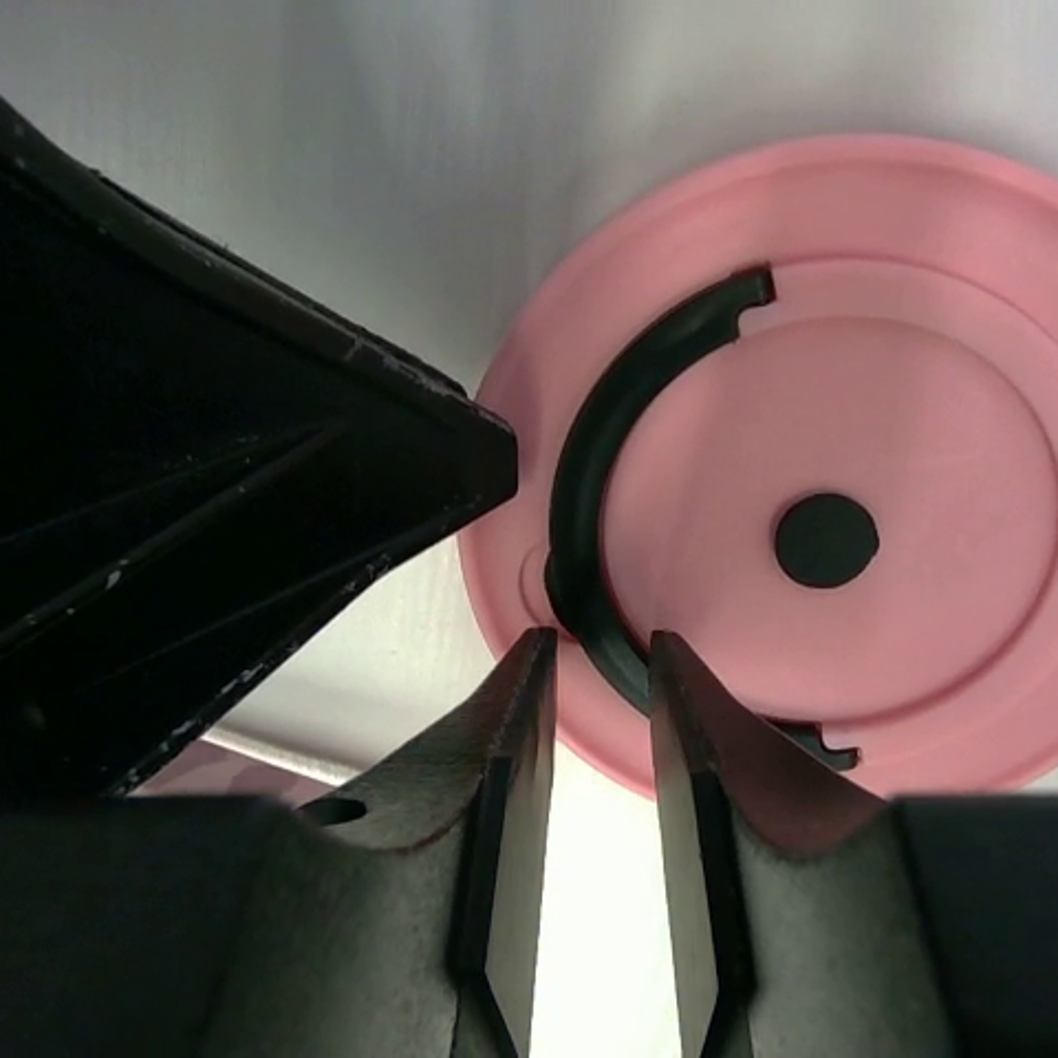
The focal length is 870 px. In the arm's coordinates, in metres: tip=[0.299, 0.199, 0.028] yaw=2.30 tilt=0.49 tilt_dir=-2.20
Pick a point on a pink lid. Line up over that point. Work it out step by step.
Pink lid: pixel (977, 369)
Going straight down, the gripper lands at: (603, 639)
Gap right in the image ≈ 0.057 m
Gap up in the image ≈ 0.049 m
Image right, in the arm's axes = (cos(yaw), sin(yaw)) = (cos(2.30), sin(2.30)) = (-0.666, 0.746)
Image up, in the arm's axes = (-sin(yaw), cos(yaw)) = (-0.746, -0.666)
Move = gap right × image right + gap up × image up = 0.057 × (-0.666, 0.746) + 0.049 × (-0.746, -0.666) = (-0.075, 0.010) m
Target = tip + move = (0.299, 0.199) + (-0.075, 0.010) = (0.224, 0.209) m
Distance to move = √((-0.075)² + 0.010²) = 0.076 m
Lined up before the move (within 0.02 m)? 0.076 ≥ 0.02, so no
